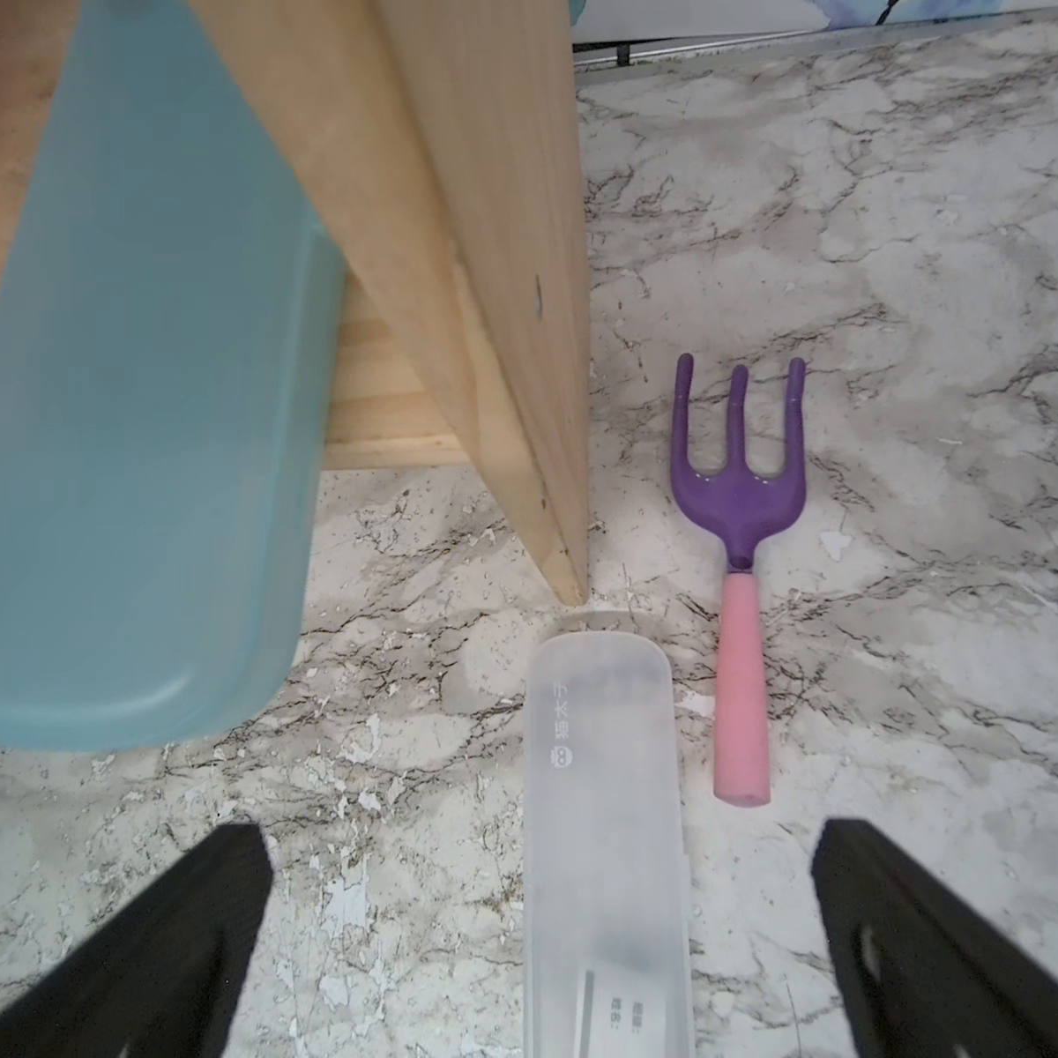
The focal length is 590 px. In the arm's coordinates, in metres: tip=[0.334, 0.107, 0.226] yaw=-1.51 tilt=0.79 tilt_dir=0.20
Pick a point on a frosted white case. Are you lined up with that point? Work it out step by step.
Frosted white case: at (602, 823)
Where the gripper would land if lowered straight down: (589, 780)
Gap right in the picture ≈ 0.006 m
Gap up in the picture ≈ -0.017 m
Picture right, in the arm's axes = (cos(yaw), sin(yaw)) = (cos(-1.51), sin(-1.51)) = (0.061, -0.998)
Picture up, in the arm's axes = (-sin(yaw), cos(yaw)) = (0.998, 0.061)
Move = gap right × picture right + gap up × picture up = 0.006 × (0.061, -0.998) + (-0.017) × (0.998, 0.061) = (-0.017, -0.007) m
Target = tip + move = (0.334, 0.107) + (-0.017, -0.007) = (0.317, 0.100) m
Distance to move = √((-0.017)² + (-0.007)²) = 0.018 m
Lined up (within 0.02 m)? 0.018 < 0.02, so yes
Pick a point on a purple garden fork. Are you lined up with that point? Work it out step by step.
Purple garden fork: at (739, 475)
Where the gripper would land if lowered straight down: (589, 780)
Gap right in the picture ≈ 0.085 m
Gap up in the picture ≈ 0.146 m
Picture right, in the arm's axes = (cos(yaw), sin(yaw)) = (cos(-1.51), sin(-1.51)) = (0.061, -0.998)
Picture up, in the arm's axes = (-sin(yaw), cos(yaw)) = (0.998, 0.061)
Move = gap right × picture right + gap up × picture up = 0.085 × (0.061, -0.998) + 0.146 × (0.998, 0.061) = (0.151, -0.076) m
Target = tip + move = (0.334, 0.107) + (0.151, -0.076) = (0.485, 0.031) m
Distance to move = √(0.151² + (-0.076)²) = 0.169 m
Lined up (within 0.02 m)? 0.169 ≥ 0.02, so no
